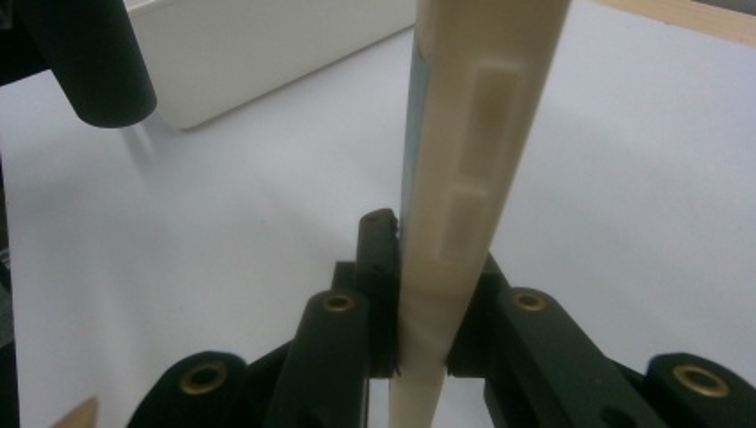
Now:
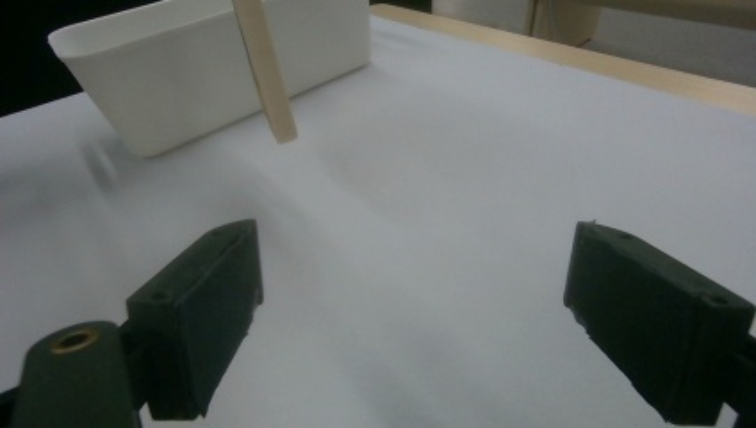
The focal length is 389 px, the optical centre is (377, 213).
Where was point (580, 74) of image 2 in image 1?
[693, 36]
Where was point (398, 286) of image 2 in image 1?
hidden
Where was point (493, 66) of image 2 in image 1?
[579, 25]
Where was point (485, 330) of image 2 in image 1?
hidden
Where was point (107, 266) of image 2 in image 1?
[149, 261]
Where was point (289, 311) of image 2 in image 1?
hidden
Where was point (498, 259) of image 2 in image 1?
[597, 285]
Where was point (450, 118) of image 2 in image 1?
hidden
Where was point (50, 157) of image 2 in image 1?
[85, 125]
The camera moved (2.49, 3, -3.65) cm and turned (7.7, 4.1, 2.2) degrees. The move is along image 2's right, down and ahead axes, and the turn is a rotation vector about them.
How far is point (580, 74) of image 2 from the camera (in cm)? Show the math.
Same point in image 1: (693, 36)
Lens distortion: small
With the camera's turn undone = (693, 36) rotated by (-7.7, -4.1, -2.2) degrees = (630, 93)
Parallax in x = 630 − 580 = 50 px
Pixels from centre = 630 − 377 = 253 px
Depth = (focal length × move right − pixels from centre × move ahead) ÷ parallax = (389 × 2.49 − 253 × (-3.65)) ÷ 50 = (968.61 − (-923.45)) ÷ 50 = 1892.06 ÷ 50 = 37.8 cm
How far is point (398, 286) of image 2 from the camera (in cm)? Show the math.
Same point in image 1: hidden, so can't triangulate
Estimated depth ≈ 21.9 cm
